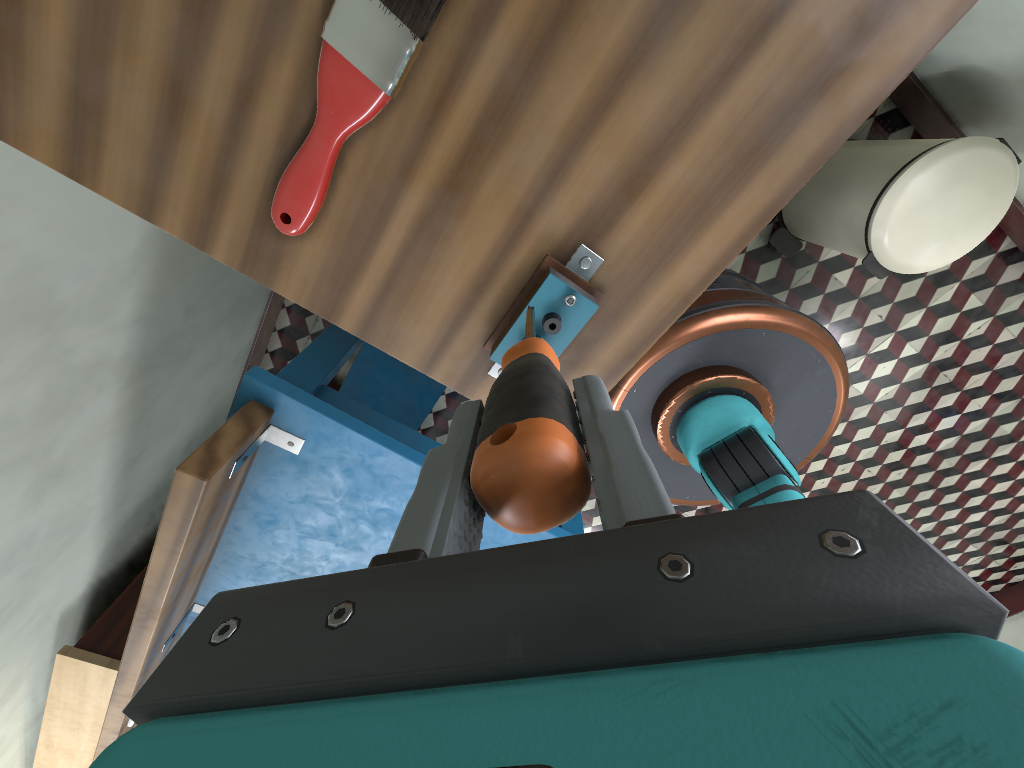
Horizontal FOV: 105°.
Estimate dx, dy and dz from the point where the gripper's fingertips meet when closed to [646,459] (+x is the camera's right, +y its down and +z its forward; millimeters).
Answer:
(24, 8, -58)

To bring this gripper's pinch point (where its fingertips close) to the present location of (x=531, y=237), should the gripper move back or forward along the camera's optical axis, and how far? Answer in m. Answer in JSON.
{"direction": "forward", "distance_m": 0.164}

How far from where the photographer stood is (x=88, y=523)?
0.922 metres

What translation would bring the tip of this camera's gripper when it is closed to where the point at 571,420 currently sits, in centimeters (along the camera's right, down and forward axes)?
(1.0, 0.1, -3.2)

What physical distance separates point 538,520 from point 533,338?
9.6 cm

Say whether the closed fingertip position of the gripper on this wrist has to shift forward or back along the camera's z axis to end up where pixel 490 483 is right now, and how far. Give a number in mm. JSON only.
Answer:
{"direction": "back", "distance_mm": 50}

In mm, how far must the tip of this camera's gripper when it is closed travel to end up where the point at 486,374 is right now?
233

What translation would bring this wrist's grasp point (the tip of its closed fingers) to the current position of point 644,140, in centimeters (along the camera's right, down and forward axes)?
(8.6, -18.3, 12.8)

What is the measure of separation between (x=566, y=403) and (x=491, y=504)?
42mm

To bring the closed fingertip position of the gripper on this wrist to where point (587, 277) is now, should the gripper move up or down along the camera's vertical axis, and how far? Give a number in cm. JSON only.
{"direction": "up", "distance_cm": 9.9}

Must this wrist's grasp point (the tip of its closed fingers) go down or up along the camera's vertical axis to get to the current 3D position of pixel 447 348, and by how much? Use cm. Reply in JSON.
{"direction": "up", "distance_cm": 4.4}

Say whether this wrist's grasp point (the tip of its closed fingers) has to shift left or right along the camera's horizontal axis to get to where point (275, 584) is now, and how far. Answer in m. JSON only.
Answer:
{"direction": "left", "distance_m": 0.050}

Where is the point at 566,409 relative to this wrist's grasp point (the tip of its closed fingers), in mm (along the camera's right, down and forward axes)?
(9, -3, -30)

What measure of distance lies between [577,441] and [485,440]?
0.026m

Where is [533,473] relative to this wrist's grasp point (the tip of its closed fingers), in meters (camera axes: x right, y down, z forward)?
(-0.002, 0.012, -0.053)

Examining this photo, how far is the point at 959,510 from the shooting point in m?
1.689

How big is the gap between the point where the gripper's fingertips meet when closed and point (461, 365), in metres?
0.234

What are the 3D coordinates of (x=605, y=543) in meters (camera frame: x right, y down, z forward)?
(0.014, 0.024, 0.060)

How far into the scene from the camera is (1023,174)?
0.913 meters

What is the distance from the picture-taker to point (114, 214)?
0.540 m
